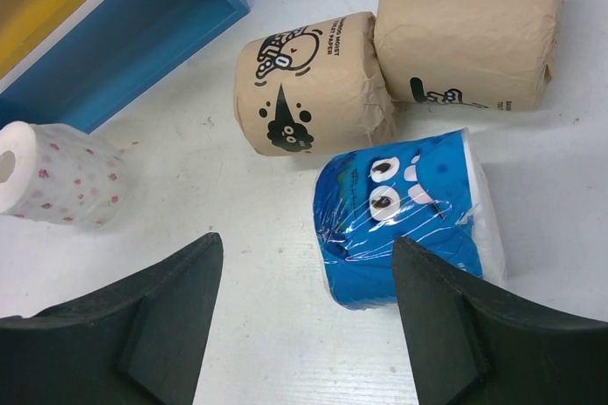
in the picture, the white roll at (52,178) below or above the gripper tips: Above.
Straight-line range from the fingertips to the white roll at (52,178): 0.386 meters.
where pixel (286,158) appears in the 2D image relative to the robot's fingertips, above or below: Above.
